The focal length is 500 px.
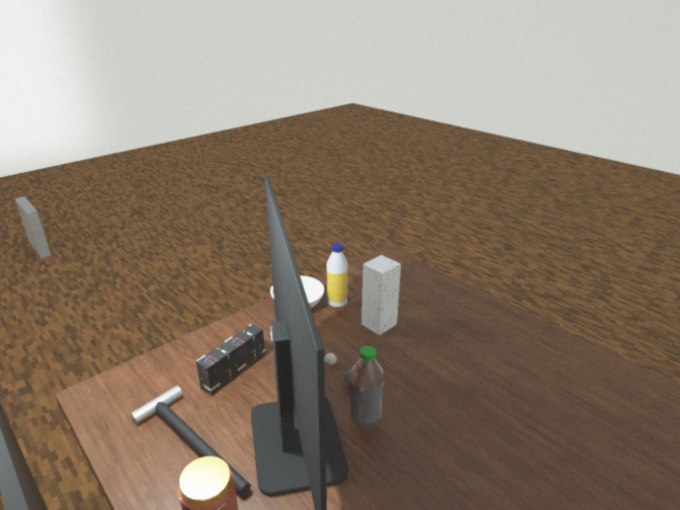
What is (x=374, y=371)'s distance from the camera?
97.1 centimetres

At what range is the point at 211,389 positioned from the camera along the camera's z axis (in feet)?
3.581

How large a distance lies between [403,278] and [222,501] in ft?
2.999

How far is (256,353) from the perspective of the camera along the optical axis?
46.77 inches

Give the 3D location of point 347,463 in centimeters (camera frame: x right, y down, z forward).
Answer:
(1.3, 39.4, 94.2)

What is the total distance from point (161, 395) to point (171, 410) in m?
0.054

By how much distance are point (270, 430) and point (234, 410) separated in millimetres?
107

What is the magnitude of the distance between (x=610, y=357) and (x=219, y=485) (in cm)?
95.9

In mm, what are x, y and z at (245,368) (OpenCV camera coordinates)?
(-224, 270, 1169)

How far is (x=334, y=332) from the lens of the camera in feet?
4.286

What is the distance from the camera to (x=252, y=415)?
1.040 metres

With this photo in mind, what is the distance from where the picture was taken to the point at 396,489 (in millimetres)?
907

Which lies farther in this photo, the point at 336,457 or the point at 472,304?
the point at 472,304

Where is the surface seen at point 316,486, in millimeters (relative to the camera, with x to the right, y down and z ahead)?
(-34, 320, 689)

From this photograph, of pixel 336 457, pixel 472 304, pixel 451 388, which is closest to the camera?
pixel 336 457

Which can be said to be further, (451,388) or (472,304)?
(472,304)

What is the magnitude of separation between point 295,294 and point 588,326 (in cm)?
227.5

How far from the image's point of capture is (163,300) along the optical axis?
2710 millimetres

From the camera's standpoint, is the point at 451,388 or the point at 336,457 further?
the point at 451,388

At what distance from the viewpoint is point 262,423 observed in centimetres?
102.2

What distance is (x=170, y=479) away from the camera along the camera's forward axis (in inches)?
35.99

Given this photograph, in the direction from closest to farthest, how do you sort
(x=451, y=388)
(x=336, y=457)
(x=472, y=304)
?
(x=336, y=457)
(x=451, y=388)
(x=472, y=304)

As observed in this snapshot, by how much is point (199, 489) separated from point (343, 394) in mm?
416
